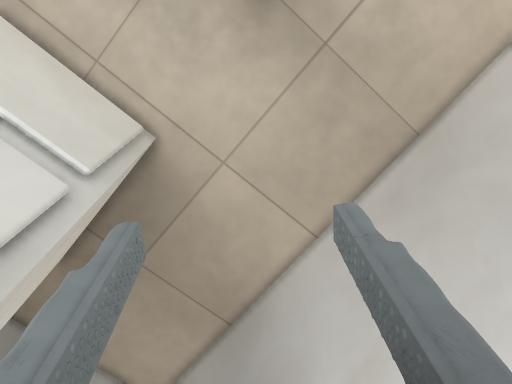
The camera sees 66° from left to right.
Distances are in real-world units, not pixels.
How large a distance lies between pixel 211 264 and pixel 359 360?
63.1 centimetres

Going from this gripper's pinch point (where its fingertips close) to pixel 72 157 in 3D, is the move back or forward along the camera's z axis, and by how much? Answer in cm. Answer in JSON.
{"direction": "forward", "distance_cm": 52.5}

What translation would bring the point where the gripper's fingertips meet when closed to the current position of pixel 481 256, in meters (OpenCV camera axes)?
(0.425, 0.103, 0.557)

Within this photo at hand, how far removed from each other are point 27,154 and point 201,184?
2.009ft

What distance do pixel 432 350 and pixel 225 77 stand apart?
42.97 inches

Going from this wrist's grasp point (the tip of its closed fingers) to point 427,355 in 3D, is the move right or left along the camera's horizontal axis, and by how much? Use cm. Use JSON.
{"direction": "right", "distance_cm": 4.4}

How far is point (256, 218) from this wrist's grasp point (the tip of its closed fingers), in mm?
1094

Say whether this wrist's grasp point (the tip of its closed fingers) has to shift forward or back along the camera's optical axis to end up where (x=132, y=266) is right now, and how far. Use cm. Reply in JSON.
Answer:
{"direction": "back", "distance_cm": 1.8}

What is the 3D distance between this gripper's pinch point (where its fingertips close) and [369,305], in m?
0.065

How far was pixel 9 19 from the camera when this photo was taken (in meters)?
1.035

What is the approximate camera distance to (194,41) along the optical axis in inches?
42.20

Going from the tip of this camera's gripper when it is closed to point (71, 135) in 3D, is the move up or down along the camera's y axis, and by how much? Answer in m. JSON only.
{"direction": "up", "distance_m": 0.125}

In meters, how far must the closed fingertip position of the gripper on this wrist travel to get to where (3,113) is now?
0.660

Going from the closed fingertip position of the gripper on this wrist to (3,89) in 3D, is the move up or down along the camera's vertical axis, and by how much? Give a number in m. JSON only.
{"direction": "up", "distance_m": 0.202}

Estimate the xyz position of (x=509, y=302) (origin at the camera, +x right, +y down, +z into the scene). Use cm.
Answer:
(40.5, 17.7, 62.5)

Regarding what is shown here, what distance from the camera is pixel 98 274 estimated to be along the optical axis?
0.409 feet

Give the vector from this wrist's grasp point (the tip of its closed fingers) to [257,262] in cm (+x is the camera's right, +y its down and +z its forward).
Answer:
(1.2, 22.0, 114.6)

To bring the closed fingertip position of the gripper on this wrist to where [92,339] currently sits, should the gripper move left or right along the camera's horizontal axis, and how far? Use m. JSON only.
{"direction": "left", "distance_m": 0.037}

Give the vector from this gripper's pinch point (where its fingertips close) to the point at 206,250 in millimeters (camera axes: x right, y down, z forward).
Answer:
(-156, 177, 1123)

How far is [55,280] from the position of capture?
4.280 feet
